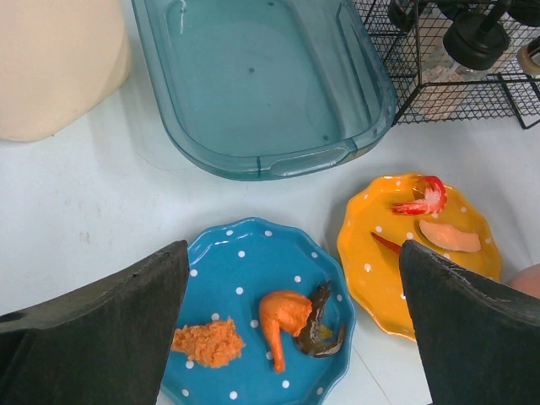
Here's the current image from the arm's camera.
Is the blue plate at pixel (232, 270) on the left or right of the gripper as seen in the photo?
left
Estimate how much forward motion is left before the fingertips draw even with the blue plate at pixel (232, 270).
4.1 in
